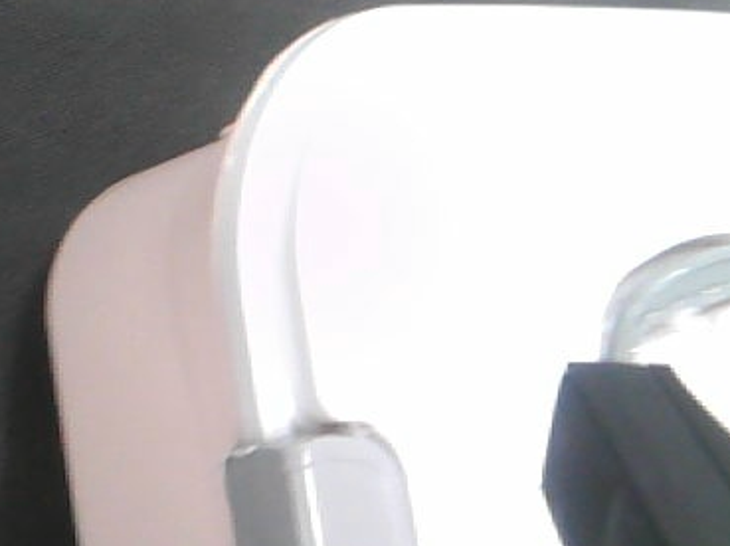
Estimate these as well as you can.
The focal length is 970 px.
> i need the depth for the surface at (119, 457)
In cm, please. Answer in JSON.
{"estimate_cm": 27.4}
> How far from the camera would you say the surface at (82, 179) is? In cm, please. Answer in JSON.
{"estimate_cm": 33.6}
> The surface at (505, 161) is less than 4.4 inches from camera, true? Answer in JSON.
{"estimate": false}
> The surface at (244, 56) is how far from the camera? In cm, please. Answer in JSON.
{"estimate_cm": 38.8}
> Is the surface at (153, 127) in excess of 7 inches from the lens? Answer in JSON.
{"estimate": true}
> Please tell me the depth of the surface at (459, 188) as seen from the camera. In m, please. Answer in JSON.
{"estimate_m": 0.221}
